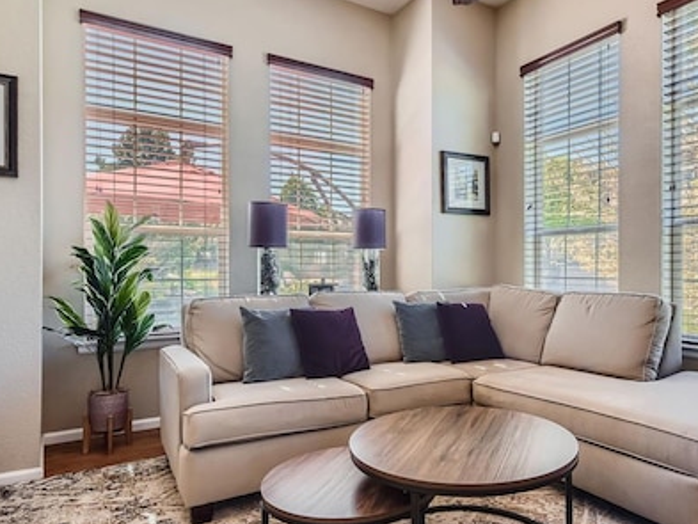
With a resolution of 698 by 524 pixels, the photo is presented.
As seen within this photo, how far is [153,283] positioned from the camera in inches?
148

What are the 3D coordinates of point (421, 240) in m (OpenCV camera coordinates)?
(0.58, -0.16, 4.19)

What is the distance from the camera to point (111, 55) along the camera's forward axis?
3711 millimetres

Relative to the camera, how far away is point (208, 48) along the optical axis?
3924mm

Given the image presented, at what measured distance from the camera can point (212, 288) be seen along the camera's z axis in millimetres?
3929

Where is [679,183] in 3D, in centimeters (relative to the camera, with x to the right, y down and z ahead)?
(195, -46, 297)

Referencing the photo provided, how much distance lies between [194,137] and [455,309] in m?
2.12

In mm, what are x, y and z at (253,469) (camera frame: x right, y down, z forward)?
(-403, 907, 2441)

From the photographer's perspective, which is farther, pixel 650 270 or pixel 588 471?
pixel 650 270

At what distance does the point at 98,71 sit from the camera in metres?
3.68

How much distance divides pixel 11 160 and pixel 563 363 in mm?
3010

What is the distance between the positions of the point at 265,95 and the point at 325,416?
8.30ft

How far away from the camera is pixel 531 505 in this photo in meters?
2.28

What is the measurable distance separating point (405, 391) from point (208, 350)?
1.05 metres

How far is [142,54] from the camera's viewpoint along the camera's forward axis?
3.80 metres

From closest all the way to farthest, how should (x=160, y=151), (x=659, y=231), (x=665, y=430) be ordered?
(x=665, y=430), (x=659, y=231), (x=160, y=151)

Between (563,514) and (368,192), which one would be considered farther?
(368,192)

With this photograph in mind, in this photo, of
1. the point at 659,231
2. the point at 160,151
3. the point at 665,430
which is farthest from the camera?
the point at 160,151

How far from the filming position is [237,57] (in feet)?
13.3

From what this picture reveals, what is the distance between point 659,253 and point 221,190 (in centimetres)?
292

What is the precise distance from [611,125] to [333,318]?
2.21 m

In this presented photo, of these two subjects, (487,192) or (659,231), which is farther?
(487,192)

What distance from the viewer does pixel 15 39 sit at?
2.93 m
